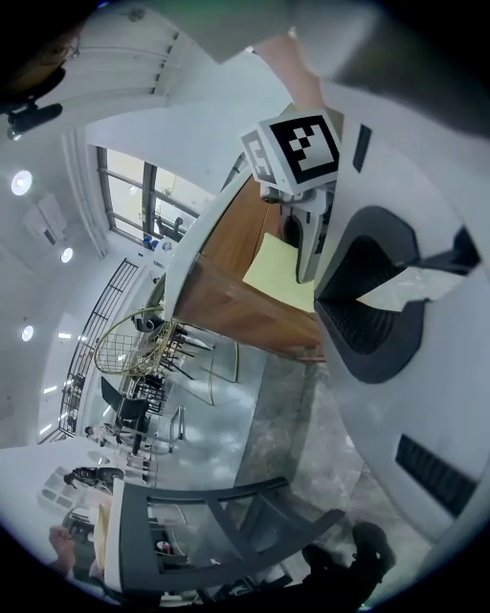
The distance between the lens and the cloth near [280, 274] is 19 cm.
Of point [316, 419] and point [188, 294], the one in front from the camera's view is point [188, 294].
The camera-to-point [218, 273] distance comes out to 18 cm.
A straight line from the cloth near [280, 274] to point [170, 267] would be 14 cm long.
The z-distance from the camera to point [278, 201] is 15 cm.
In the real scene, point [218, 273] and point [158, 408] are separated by 449 cm, point to point.
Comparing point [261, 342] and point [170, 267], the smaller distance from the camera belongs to point [170, 267].
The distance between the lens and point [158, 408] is 294 cm.
